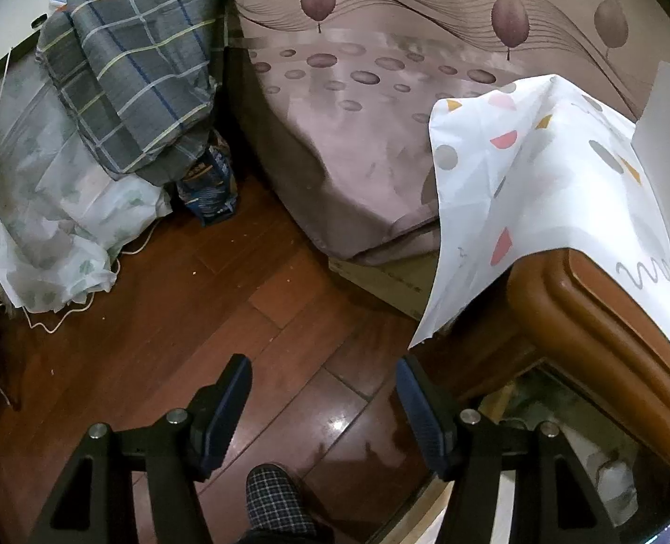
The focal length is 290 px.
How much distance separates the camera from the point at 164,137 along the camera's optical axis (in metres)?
0.478

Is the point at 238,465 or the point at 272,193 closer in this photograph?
the point at 238,465

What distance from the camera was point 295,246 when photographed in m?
0.692

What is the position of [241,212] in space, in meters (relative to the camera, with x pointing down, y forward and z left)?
(-0.169, 0.771, 0.261)

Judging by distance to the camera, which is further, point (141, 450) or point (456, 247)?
point (456, 247)

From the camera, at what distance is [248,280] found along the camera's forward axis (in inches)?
25.63

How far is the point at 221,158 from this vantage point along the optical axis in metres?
0.648

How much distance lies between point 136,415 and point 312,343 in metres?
0.451

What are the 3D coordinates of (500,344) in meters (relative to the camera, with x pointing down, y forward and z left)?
(0.043, 0.150, -0.100)

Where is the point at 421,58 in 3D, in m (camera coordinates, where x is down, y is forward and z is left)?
(-0.309, 0.320, -0.128)

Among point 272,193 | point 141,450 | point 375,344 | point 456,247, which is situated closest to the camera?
point 141,450

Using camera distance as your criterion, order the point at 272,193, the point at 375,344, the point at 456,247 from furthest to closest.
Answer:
1. the point at 272,193
2. the point at 375,344
3. the point at 456,247

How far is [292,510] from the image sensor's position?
33.0 cm

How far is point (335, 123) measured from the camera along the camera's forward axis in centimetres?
42.8

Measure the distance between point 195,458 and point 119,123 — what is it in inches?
30.61

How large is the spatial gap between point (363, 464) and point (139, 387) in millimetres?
517

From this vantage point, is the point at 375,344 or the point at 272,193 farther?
the point at 272,193

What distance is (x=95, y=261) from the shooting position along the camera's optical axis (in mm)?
607

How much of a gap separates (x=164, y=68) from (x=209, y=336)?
2.016 ft

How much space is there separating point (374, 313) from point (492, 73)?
1.630ft

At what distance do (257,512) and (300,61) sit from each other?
2.432 ft

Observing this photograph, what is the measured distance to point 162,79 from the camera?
0.423m

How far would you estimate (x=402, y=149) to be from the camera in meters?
0.409
